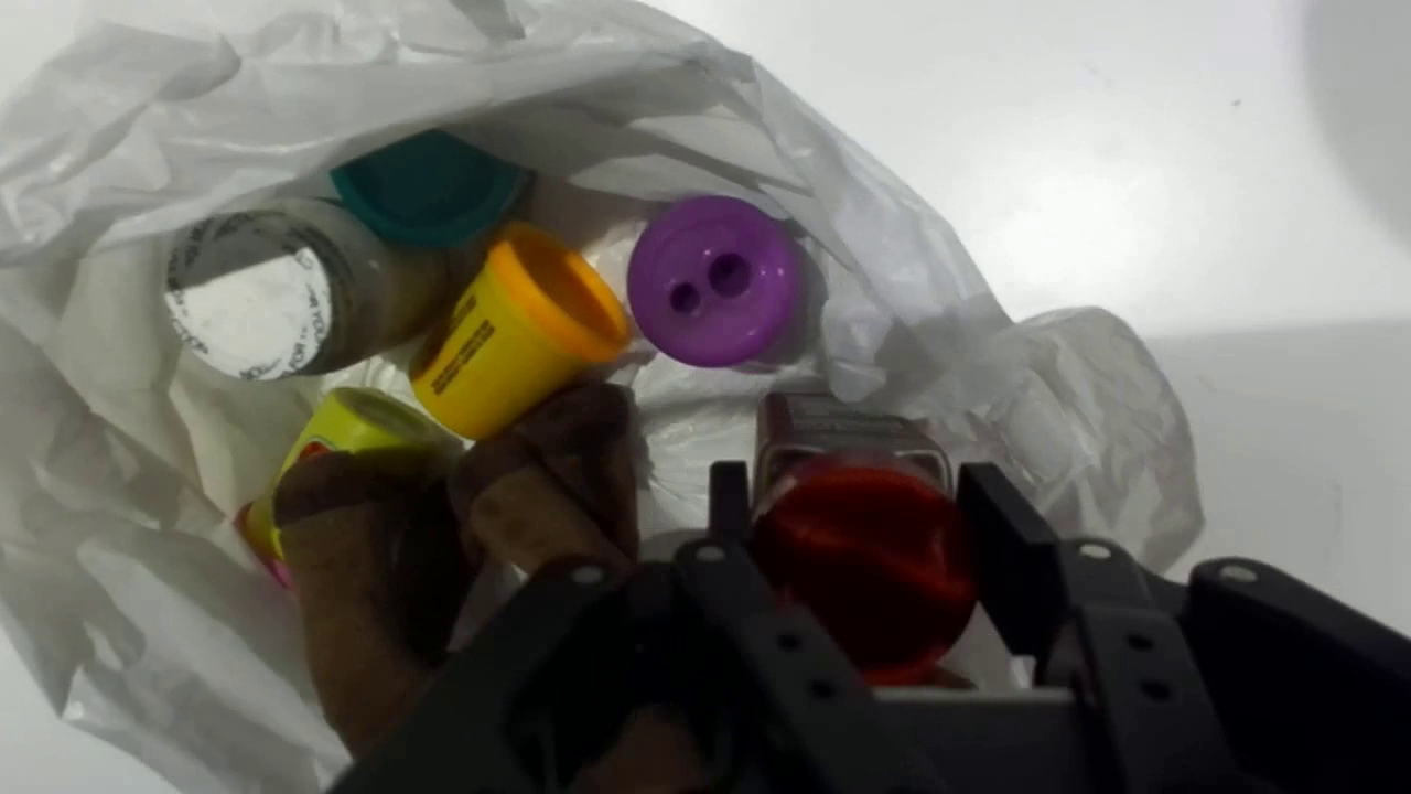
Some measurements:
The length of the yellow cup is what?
2.6 in.
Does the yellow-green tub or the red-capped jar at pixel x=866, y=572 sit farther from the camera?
The yellow-green tub.
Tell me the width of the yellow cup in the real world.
1.6 in.
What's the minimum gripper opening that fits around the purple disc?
1.8 in.
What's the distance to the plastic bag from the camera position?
5.9 in.
